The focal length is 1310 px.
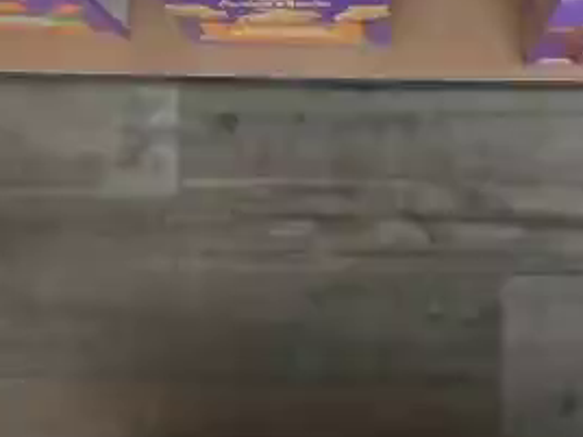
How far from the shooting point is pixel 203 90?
1.00 meters

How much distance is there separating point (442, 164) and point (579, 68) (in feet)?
0.43

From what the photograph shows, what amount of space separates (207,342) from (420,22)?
0.29 m

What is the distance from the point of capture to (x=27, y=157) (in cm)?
101.0

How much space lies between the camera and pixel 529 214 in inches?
38.38

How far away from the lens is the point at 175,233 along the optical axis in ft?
3.27

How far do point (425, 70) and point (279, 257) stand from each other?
7.21 inches

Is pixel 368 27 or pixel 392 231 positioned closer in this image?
pixel 368 27

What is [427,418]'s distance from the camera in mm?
974

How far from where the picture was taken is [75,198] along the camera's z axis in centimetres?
100.5

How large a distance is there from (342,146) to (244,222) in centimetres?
9.4

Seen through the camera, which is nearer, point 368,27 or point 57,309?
point 368,27

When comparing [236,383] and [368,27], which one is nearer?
[368,27]

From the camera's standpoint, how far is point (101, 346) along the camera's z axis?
998mm

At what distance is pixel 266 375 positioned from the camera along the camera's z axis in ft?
3.24

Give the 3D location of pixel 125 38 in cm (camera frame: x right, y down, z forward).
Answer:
(-11.6, -12.6, 94.0)

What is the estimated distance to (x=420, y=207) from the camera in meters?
0.98

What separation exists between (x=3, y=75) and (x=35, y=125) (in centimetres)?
4.5

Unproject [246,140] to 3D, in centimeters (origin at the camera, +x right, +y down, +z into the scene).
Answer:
(-3.4, -5.9, 99.7)

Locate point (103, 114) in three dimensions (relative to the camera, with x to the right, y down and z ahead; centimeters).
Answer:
(-14.2, -7.8, 100.7)

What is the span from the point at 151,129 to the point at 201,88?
0.161 ft
